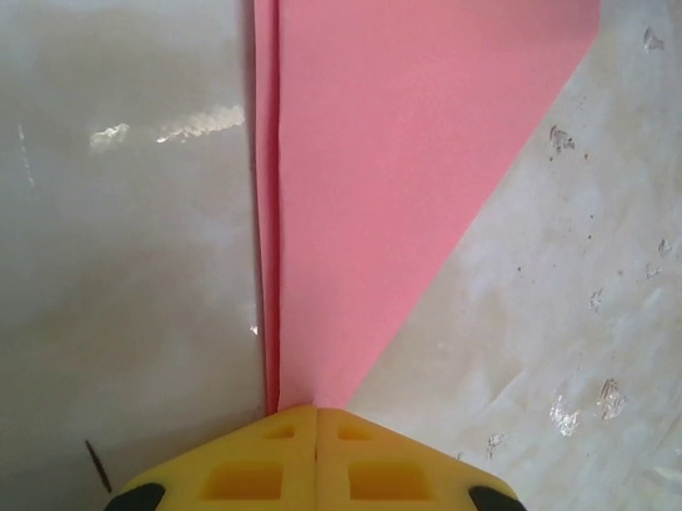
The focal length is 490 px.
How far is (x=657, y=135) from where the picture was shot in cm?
16.1

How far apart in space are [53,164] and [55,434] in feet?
0.125

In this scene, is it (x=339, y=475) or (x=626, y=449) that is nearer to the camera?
(x=339, y=475)

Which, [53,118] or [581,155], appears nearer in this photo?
[53,118]

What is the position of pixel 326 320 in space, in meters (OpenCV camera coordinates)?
(-0.003, 0.012, 0.092)

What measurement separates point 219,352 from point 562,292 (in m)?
0.104

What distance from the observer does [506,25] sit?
110mm

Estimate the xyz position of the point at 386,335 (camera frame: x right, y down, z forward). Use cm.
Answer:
(0.9, 1.7, 10.3)

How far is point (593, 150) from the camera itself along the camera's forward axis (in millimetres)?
140

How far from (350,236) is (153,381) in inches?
1.67

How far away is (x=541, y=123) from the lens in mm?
123

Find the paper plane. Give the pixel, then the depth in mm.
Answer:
[410,125], 97 mm

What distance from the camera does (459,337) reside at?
0.386ft

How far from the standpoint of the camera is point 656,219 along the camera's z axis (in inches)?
6.75

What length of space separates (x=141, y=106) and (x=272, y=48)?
23mm

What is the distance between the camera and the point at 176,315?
0.247 ft

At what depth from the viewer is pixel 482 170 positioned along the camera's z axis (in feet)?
0.370

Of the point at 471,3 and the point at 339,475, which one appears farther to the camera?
the point at 471,3
